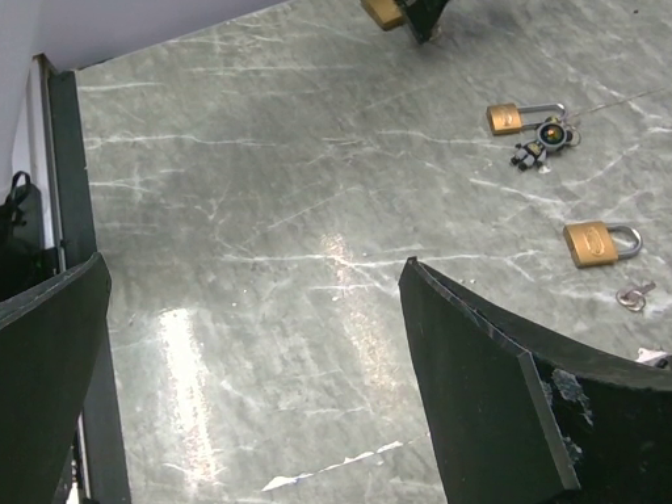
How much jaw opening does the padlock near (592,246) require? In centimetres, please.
3.6 centimetres
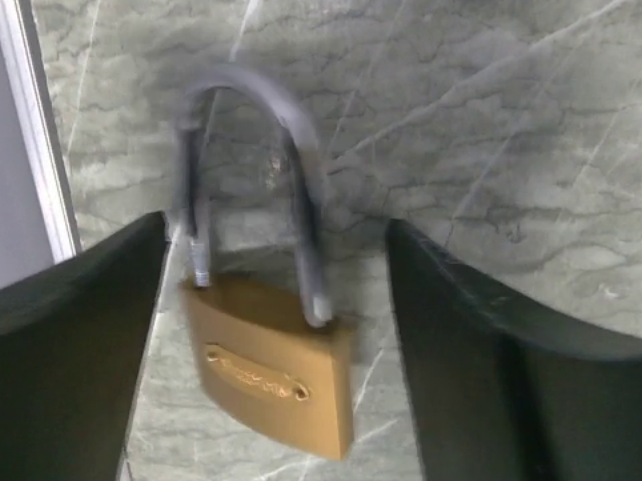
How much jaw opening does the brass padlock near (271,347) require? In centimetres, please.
4.5 centimetres
